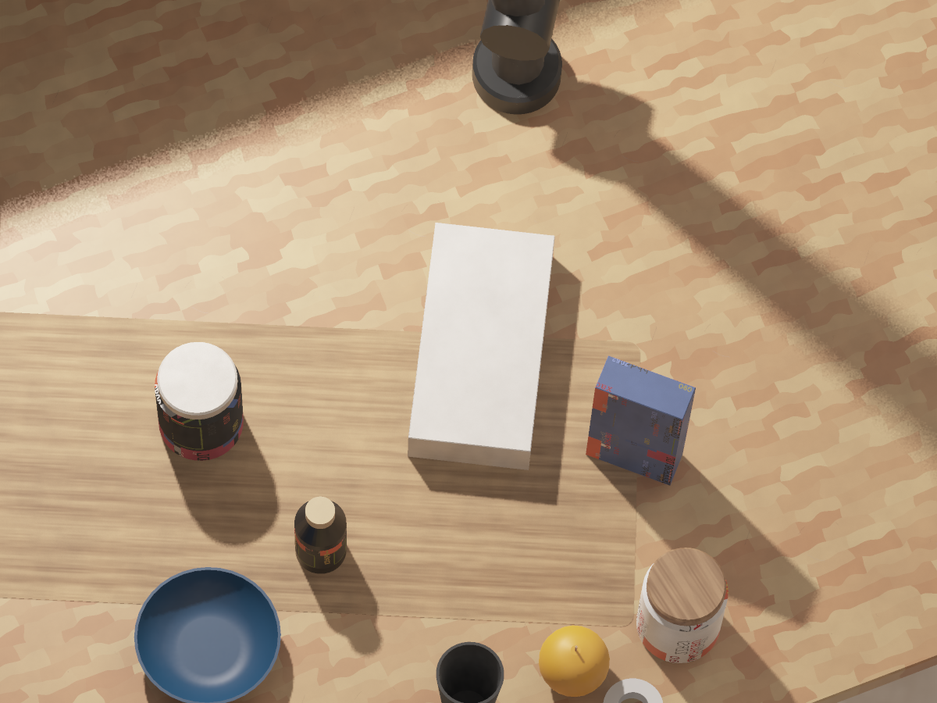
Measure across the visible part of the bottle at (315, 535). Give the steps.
Physical span ≈ 5.2 cm
Opposite edges: (294, 535), (346, 535)
Span in the image = 346 − 294 = 52 px
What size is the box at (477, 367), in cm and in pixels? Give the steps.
Physical span ≈ 25.5 cm
Opposite edges: (467, 462), (493, 228)
Span in the image = √((493 − 467)² + (462 − 228)²) = 235 px
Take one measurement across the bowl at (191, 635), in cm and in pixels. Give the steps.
Physical span ≈ 14.8 cm
Opposite edges: (134, 635), (280, 635)
Span in the image = 280 − 134 = 146 px
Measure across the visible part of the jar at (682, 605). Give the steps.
Physical span ≈ 8.4 cm
Opposite edges: (641, 595), (723, 615)
Span in the image = √((723 − 641)² + (615 − 595)²) = 84 px
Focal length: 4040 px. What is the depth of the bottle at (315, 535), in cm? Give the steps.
Depth = focal length × physical span / span in the image = 4040 × 5.2 / 52 = 404.0 cm
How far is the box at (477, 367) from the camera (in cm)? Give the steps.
Depth = focal length × physical span / span in the image = 4040 × 25.5 / 235 = 438.4 cm
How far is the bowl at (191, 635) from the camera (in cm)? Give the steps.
Depth = focal length × physical span / span in the image = 4040 × 14.8 / 146 = 409.5 cm
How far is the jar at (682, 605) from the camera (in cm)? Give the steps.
Depth = focal length × physical span / span in the image = 4040 × 8.4 / 84 = 404.0 cm
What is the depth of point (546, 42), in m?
4.223
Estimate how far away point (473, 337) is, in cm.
420.6
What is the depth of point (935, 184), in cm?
435.0
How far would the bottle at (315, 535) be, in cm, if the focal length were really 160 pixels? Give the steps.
Depth = focal length × physical span / span in the image = 160 × 5.2 / 52 = 16.0 cm
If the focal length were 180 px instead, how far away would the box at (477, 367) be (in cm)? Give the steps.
Depth = focal length × physical span / span in the image = 180 × 25.5 / 235 = 19.5 cm
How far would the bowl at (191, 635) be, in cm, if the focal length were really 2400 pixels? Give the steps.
Depth = focal length × physical span / span in the image = 2400 × 14.8 / 146 = 243.3 cm
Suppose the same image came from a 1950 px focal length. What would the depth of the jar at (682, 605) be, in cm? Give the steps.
Depth = focal length × physical span / span in the image = 1950 × 8.4 / 84 = 195.0 cm
